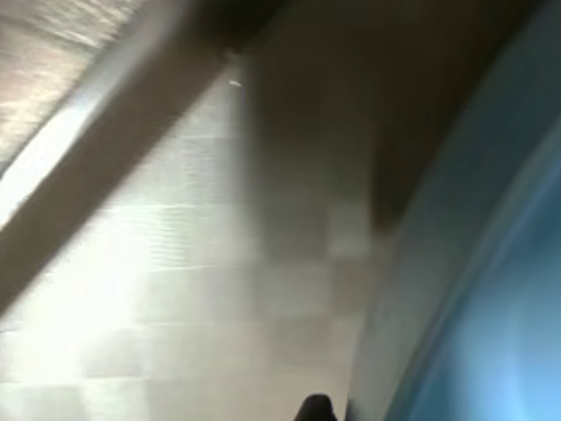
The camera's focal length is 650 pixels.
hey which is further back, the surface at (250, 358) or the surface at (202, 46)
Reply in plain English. The surface at (250, 358), I'd say.
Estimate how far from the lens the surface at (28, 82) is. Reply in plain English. Somewhere near 10.5 cm.
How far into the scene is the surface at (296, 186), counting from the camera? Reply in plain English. It's about 11.5 cm away.
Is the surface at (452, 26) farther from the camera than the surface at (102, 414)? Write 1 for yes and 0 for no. 0
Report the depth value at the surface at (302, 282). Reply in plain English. Roughly 12.3 cm.
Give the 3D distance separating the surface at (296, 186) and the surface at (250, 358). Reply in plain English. The distance is about 3.8 cm.
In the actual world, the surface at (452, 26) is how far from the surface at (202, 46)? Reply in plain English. About 4.0 cm apart.
